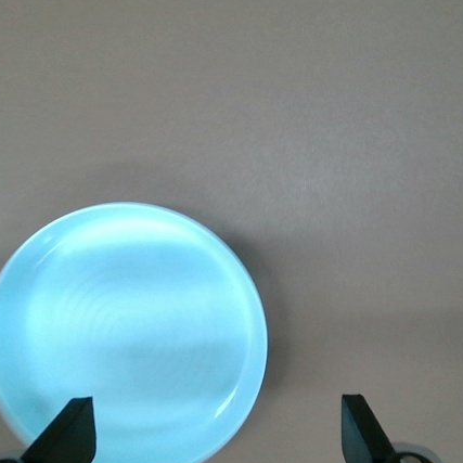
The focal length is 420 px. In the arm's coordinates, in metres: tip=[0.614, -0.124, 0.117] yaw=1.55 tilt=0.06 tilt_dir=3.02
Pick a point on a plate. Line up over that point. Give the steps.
Plate: at (124, 306)
Spot straight below the gripper: (227, 329)
Error right in the image ~ -0.069 m
Error up in the image ~ 0.018 m
Image right, in the arm's axes = (cos(yaw), sin(yaw)) = (cos(1.55), sin(1.55)) = (0.021, 1.000)
Image up, in the arm's axes = (-sin(yaw), cos(yaw)) = (-1.000, 0.021)
Move = error right * image right + error up * image up = -0.069 * (0.021, 1.000) + 0.018 * (-1.000, 0.021) = (-0.019, -0.069) m
Target = tip + move = (0.614, -0.124) + (-0.019, -0.069) = (0.595, -0.193) m
Distance to move = sqrt((-0.019)**2 + (-0.069)**2) = 0.072 m
Lined up to begin with (within 0.02 m)? 0.072 >= 0.02, so no
